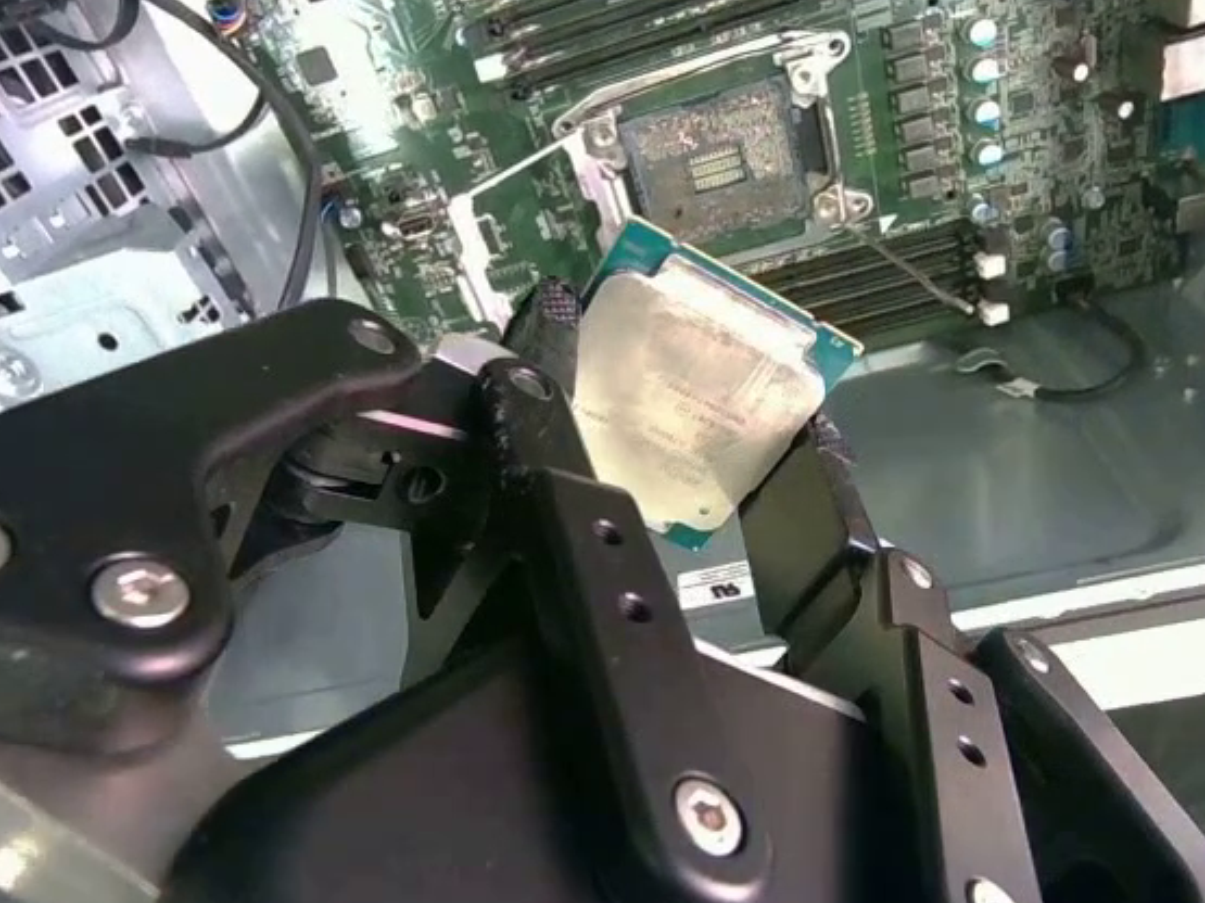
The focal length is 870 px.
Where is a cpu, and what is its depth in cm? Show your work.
Position in the image: (689, 396)
Endpoints: (580, 334), (783, 451)
Span in the image = sqrt((783 - 580)^2 + (451 - 334)^2) = 234 px
Physical span: about 4.1 cm
Distance = focal length * physical span / span in the image = 870 * 4.1 / 234 = 15.2 cm
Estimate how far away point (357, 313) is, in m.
0.105
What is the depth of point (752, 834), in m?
0.062
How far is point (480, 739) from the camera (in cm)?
6.6
